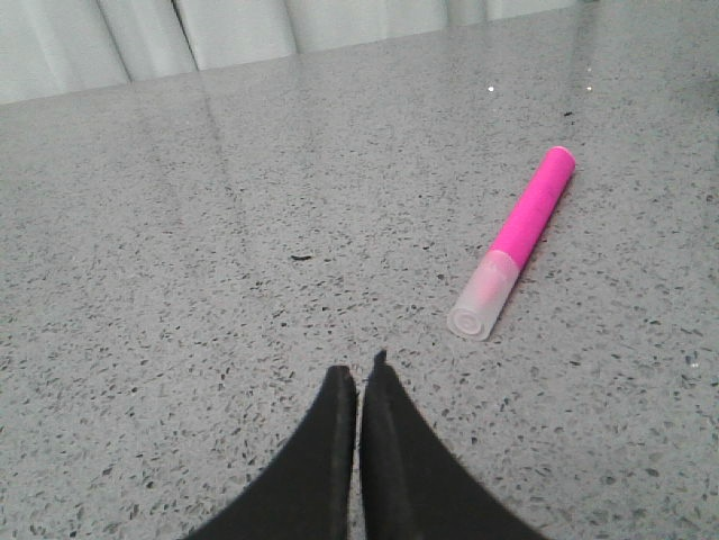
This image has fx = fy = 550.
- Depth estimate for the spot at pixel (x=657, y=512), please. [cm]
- 13.6 cm
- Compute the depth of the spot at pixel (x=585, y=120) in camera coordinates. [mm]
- 328 mm
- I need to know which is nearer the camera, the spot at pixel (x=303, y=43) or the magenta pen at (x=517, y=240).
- the magenta pen at (x=517, y=240)
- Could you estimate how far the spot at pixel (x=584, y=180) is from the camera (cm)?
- 27.2 cm
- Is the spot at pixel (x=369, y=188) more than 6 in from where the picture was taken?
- yes
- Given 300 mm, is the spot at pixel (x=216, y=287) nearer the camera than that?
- yes
